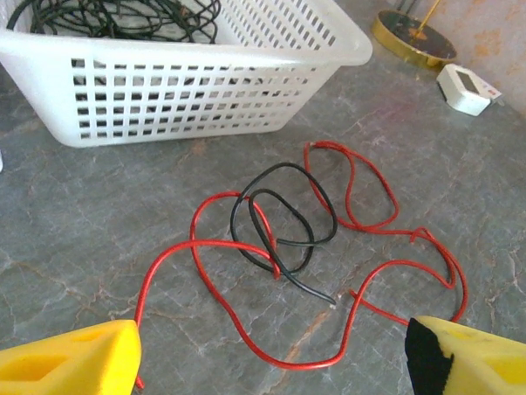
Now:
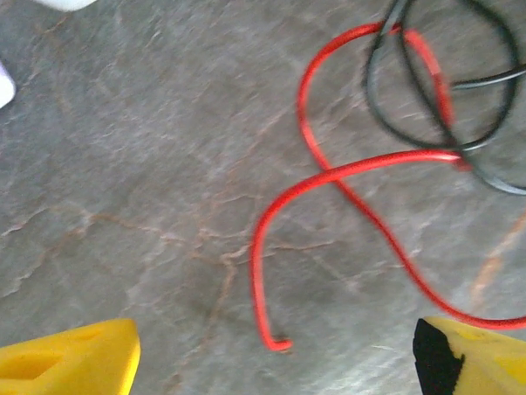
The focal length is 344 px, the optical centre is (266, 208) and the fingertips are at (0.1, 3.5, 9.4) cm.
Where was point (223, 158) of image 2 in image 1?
[133, 249]
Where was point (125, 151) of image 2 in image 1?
[63, 227]
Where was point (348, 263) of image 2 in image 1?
[201, 333]
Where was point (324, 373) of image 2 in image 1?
out of view
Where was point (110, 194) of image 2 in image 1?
[37, 251]
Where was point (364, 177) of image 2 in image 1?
[223, 281]
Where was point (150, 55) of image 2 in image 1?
[107, 182]
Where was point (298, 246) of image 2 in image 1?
[169, 315]
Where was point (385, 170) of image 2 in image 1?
[237, 279]
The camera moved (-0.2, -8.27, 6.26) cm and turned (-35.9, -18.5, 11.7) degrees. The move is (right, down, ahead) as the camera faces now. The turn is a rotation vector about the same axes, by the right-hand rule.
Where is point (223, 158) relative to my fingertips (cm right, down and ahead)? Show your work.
Match in image 1: (133, 249)
Lens distortion: small
Without the rotation = (133, 249) rotated by (35.9, 18.5, -11.7) degrees = (233, 39)
Parallax in y = 39 − 158 = -119 px
Pixels from centre = 39 − 208 = -169 px
Depth = (focal length × move down − pixels from centre × move ahead) / parallax = (344 × (-8.27) − (-169) × 6.26) / (-119) = (-2844.88 − (-1057.94)) / (-119) = -1786.94 / (-119) = 15.0 cm
Right of the camera = (x − centre x) × depth / focal length = (223 − 266) × 15.0 / 344 = -1.9 cm
Down from the camera = (y − centre y) × depth / focal length = (158 − 208) × 15.0 / 344 = -2.2 cm
From the fingertips = (right, down, depth) − fingertips = (-1.9, -2.2, 15.0) − (0.1, 3.5, 9.4) = (-2.0, -5.7, 5.6) cm
If I closed now, would that point be between the fingertips? no
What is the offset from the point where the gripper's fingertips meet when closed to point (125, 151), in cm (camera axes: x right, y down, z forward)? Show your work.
Match in image 1: (63, 227)
Lens distortion: small
Without the rotation = (63, 227) rotated by (35.9, 18.5, -11.7) degrees = (163, 34)
Parallax in y = 34 − 151 = -117 px
Pixels from centre = 34 − 208 = -174 px
Depth = (focal length × move down − pixels from centre × move ahead) / parallax = (344 × (-8.27) − (-174) × 6.26) / (-117) = (-2844.88 − (-1089.24)) / (-117) = -1755.64 / (-117) = 15.0 cm
Right of the camera = (x − centre x) × depth / focal length = (125 − 266) × 15.0 / 344 = -6.1 cm
Down from the camera = (y − centre y) × depth / focal length = (151 − 208) × 15.0 / 344 = -2.5 cm
From the fingertips = (right, down, depth) − fingertips = (-6.1, -2.5, 15.0) − (0.1, 3.5, 9.4) = (-6.2, -6.0, 5.6) cm
If I closed now, would that point be between the fingertips? no
